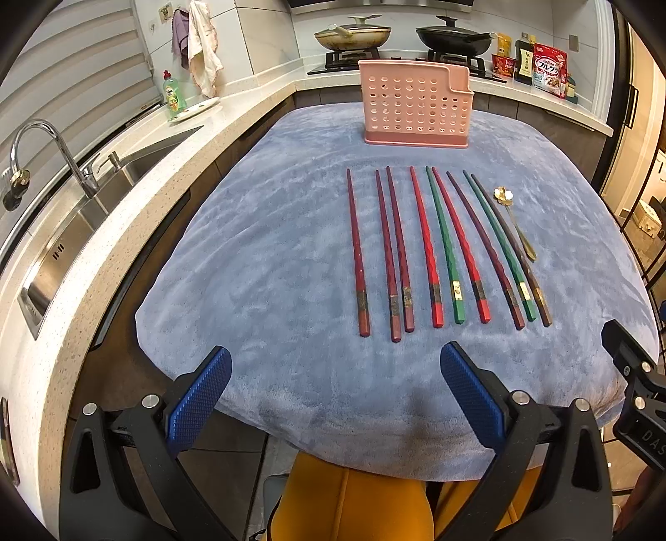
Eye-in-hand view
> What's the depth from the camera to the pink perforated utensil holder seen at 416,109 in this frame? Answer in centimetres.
33.2cm
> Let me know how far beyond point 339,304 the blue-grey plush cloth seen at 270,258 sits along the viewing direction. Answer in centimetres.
4.3cm
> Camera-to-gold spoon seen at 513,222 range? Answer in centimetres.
25.3cm
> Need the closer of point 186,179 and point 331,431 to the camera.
point 331,431
